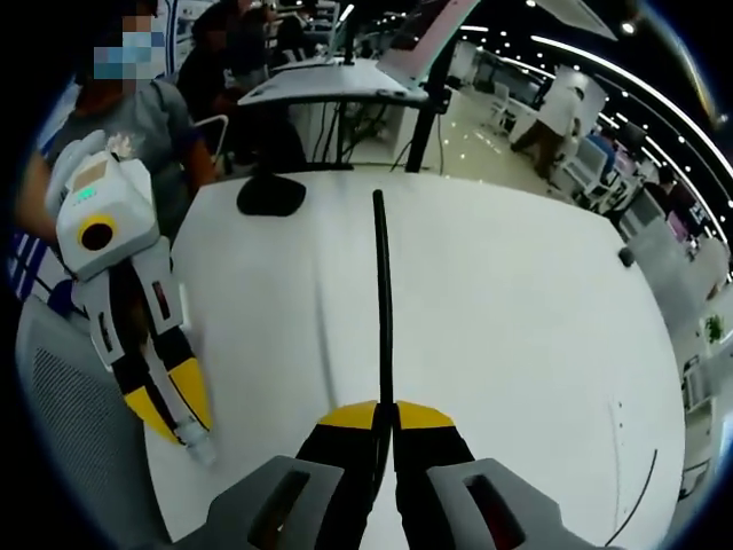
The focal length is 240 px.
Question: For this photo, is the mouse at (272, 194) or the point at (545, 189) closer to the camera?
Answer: mouse at (272, 194)

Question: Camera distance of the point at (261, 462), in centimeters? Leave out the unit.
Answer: 13.9

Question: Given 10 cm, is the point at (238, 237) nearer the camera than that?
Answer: no

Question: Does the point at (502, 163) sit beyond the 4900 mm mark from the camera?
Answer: no

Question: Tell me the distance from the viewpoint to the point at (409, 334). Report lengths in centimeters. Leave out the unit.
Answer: 22.5

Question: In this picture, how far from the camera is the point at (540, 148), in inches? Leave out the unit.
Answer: 90.6

